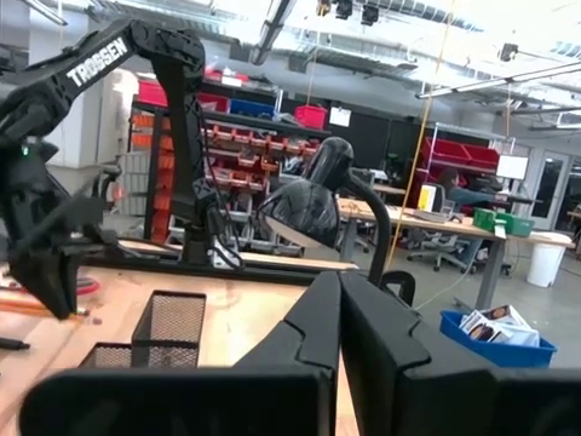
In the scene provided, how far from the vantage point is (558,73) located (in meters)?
4.369

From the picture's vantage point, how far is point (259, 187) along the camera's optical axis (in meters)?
2.256

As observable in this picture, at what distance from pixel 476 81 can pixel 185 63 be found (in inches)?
196.52

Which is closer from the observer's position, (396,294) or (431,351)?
(431,351)

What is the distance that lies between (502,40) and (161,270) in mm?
4734

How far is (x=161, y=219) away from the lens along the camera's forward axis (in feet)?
8.004

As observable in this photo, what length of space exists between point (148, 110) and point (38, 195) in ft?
7.728

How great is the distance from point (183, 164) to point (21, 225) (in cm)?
29.6

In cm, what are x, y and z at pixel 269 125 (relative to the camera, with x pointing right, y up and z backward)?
(-11.5, 50.8, -216.4)

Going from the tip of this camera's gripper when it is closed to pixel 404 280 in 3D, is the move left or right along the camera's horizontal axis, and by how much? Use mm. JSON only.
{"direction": "right", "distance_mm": 219}

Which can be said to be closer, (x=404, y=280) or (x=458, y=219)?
(x=404, y=280)

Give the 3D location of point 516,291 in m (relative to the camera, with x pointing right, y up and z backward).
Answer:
(2.078, -0.675, -3.549)

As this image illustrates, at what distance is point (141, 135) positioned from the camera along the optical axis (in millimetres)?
2645

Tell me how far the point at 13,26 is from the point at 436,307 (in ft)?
16.006

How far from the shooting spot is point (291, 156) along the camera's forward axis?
219.9 centimetres

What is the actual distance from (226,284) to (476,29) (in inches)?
173.51

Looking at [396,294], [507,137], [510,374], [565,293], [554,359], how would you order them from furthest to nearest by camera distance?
1. [507,137]
2. [565,293]
3. [554,359]
4. [396,294]
5. [510,374]

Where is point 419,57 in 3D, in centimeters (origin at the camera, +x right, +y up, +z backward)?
(152.1, 189.0, -458.9)

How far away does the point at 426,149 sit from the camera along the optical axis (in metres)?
4.095

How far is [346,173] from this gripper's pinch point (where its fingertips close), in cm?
45.8

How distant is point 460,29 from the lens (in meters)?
4.093

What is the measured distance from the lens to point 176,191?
27.27 inches

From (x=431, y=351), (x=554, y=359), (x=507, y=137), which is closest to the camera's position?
(x=431, y=351)

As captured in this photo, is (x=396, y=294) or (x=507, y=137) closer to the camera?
(x=396, y=294)

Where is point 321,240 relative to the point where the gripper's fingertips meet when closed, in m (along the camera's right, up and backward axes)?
(0.029, -0.011, -0.422)

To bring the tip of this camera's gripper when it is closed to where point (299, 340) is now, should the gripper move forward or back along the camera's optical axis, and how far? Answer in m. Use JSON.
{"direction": "back", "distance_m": 0.043}

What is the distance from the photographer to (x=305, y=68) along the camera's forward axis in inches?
186.66
